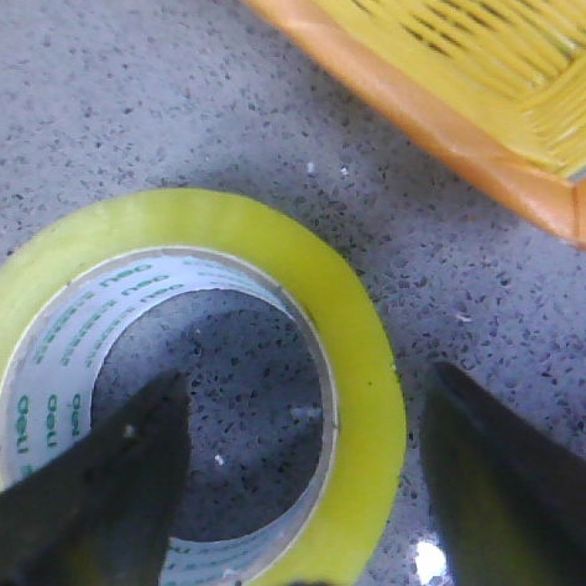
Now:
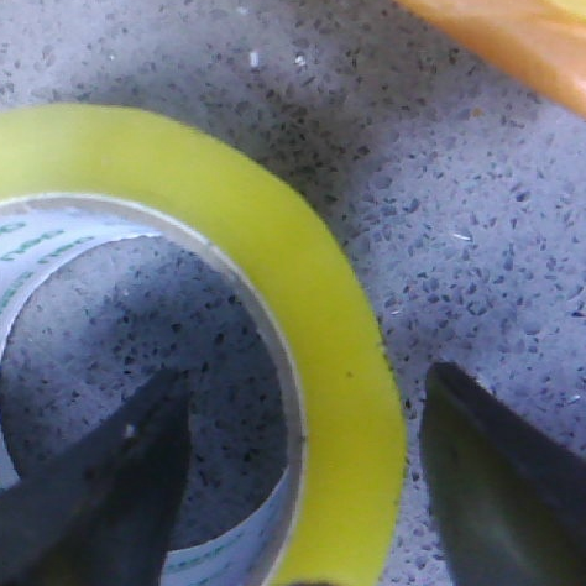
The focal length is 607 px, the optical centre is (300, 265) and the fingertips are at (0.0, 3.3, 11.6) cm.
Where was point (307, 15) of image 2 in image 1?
[351, 140]
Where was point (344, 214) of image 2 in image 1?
[369, 284]
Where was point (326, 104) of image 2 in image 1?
[362, 203]
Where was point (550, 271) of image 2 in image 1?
[525, 339]
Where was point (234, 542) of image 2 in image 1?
[258, 537]
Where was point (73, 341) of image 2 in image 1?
[154, 365]
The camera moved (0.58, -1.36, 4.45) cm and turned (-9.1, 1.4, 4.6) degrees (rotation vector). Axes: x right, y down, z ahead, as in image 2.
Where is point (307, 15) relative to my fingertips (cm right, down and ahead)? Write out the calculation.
Match in image 1: (351, 140)
Lens distortion: small
Corrected for the turn = (351, 140) rotated by (9.1, -1.4, -4.6) degrees = (324, 32)
Parallax in x = 324 − 307 = 17 px
Pixels from centre = 324 − 300 = 24 px
Depth = (focal length × move right − pixels from centre × move ahead) / parallax = (607 × 0.58 − 24 × 4.45) / 17 = (352.06 − 106.8) / 17 = 245.26 / 17 = 14.4 cm
Right of the camera = (x − centre x) × depth / focal length = (307 − 300) × 14.4 / 607 = 0.2 cm
Down from the camera = (y − centre y) × depth / focal length = (15 − 265) × 14.4 / 607 = -5.9 cm
Offset = (right, down, depth) − fingertips = (0.2, -5.9, 14.4) − (0.0, 3.3, 11.6) = (0.2, -9.2, 2.8) cm
Would closing now pinch that exact spot? no
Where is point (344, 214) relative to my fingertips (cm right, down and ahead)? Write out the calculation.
Match in image 1: (369, 284)
Lens distortion: small
Corrected for the turn = (369, 284) rotated by (9.1, -1.4, -4.6) degrees = (352, 182)
Parallax in y = 182 − 214 = -32 px
Pixels from centre = 182 − 265 = -83 px
Depth = (focal length × move down − pixels from centre × move ahead) / parallax = (607 × (-1.36) − (-83) × 4.45) / (-32) = (-825.52 − (-369.35)) / (-32) = -456.17 / (-32) = 14.3 cm
Right of the camera = (x − centre x) × depth / focal length = (344 − 300) × 14.3 / 607 = 1.0 cm
Down from the camera = (y − centre y) × depth / focal length = (214 − 265) × 14.3 / 607 = -1.2 cm
Offset = (right, down, depth) − fingertips = (1.0, -1.2, 14.3) − (0.0, 3.3, 11.6) = (1.0, -4.5, 2.7) cm
Would closing now pinch that exact spot? no
